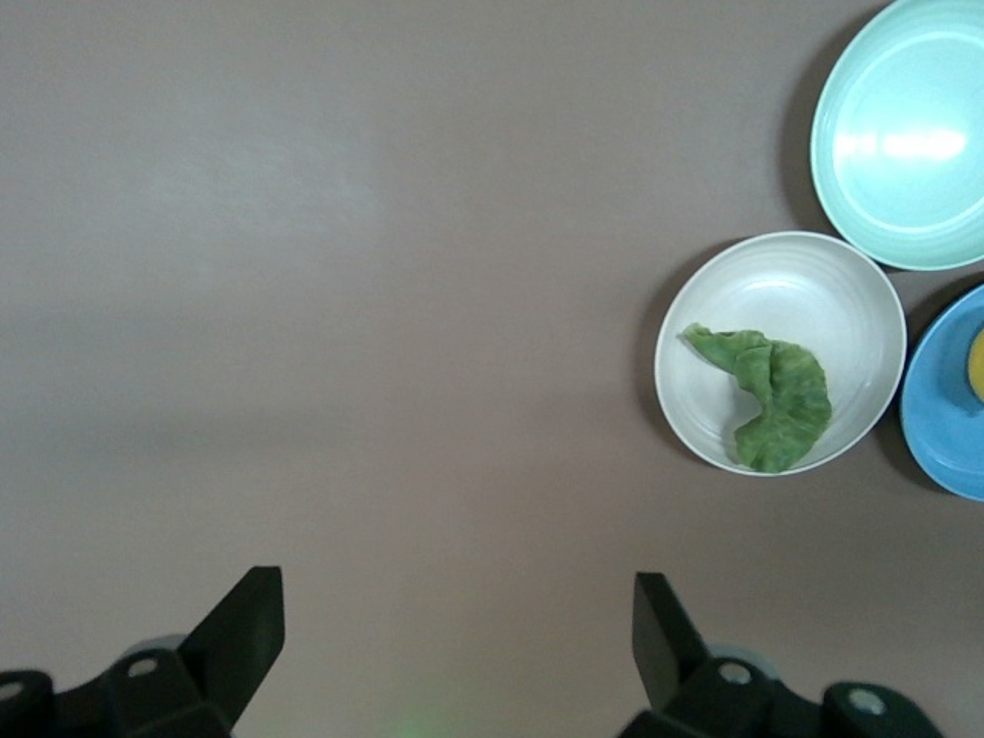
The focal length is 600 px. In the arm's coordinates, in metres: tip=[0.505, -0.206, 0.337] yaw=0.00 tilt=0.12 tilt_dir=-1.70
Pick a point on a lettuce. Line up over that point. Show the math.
Lettuce: at (767, 397)
Going straight down, the gripper lands at: (490, 363)
Offset right in the image: about 0.221 m
Offset up in the image: about -0.025 m
Image right, in the arm's axes = (cos(yaw), sin(yaw)) = (cos(0.00), sin(0.00)) = (1.000, 0.000)
Image up, in the arm's axes = (-sin(yaw), cos(yaw)) = (0.000, 1.000)
Move = offset right * image right + offset up * image up = 0.221 * (1.000, 0.000) + (-0.025) * (0.000, 1.000) = (0.221, -0.025) m
Goal = tip + move = (0.505, -0.206) + (0.221, -0.025) = (0.726, -0.231) m
Distance to move = sqrt(0.221^2 + (-0.025)^2) = 0.222 m
Lined up already (within 0.02 m)? 0.222 >= 0.02, so no
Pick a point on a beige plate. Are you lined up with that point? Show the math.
Beige plate: at (837, 277)
Going straight down, the gripper lands at: (490, 363)
Offset right in the image: about 0.275 m
Offset up in the image: about 0.068 m
Image right, in the arm's axes = (cos(yaw), sin(yaw)) = (cos(0.00), sin(0.00)) = (1.000, 0.000)
Image up, in the arm's axes = (-sin(yaw), cos(yaw)) = (0.000, 1.000)
Move = offset right * image right + offset up * image up = 0.275 * (1.000, 0.000) + 0.068 * (0.000, 1.000) = (0.275, 0.068) m
Goal = tip + move = (0.505, -0.206) + (0.275, 0.068) = (0.780, -0.138) m
Distance to move = sqrt(0.275^2 + 0.068^2) = 0.283 m
Lined up (within 0.02 m)? 0.283 >= 0.02, so no
